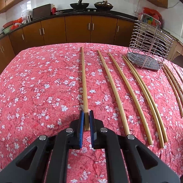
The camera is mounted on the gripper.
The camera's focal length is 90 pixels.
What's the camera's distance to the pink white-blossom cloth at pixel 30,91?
Somewhere near 14.7 cm.
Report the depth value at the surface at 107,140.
It's about 6.2 cm away.
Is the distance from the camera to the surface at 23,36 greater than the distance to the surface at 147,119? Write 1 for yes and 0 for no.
1
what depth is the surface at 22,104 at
I'd say 12.6 cm.
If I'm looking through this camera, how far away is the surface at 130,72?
It's roughly 20.5 cm from the lens.
